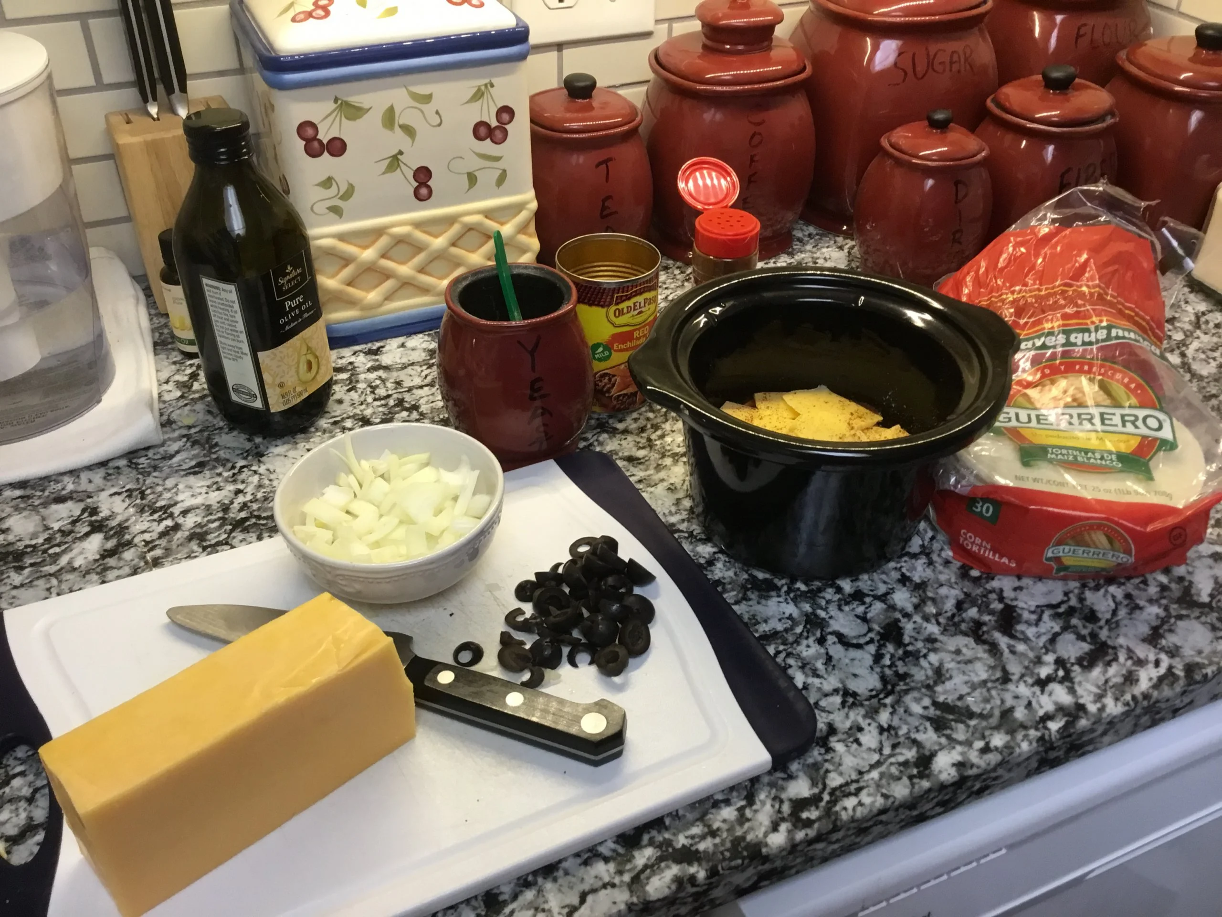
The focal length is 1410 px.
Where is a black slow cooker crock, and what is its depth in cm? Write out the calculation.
Position in the image: (852, 362)
Edges: (687, 431), (1009, 373)
Span in pixels = √((1009 - 687)² + (431 - 373)²) = 327 px
Actual span ≈ 18.7 cm
Distance from the camera = focal length · actual span / span in pixels = 1410 · 18.7 / 327 = 80.6 cm
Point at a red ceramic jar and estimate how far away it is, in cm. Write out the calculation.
Position in the image: (516, 365)
Edges: (494, 267), (535, 460)
Span in pixels = √((535 - 494)² + (460 - 267)²) = 197 px
Actual span ≈ 12.0 cm
Distance from the camera = focal length · actual span / span in pixels = 1410 · 12.0 / 197 = 85.9 cm
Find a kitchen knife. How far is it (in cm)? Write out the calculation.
Position in the image: (458, 690)
Edges: (169, 609), (620, 741)
Span in pixels = √((620 - 169)² + (741 - 609)²) = 470 px
Actual span ≈ 23.6 cm
Distance from the camera = focal length · actual span / span in pixels = 1410 · 23.6 / 470 = 70.8 cm
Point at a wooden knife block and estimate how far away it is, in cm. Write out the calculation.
Position in the image: (153, 174)
Edges: (148, 112), (158, 306)
Span in pixels = √((158 - 148)² + (306 - 112)²) = 194 px
Actual span ≈ 13.0 cm
Distance from the camera = focal length · actual span / span in pixels = 1410 · 13.0 / 194 = 94.5 cm
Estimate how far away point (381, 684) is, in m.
0.680
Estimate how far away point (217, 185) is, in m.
0.812
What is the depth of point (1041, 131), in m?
1.006
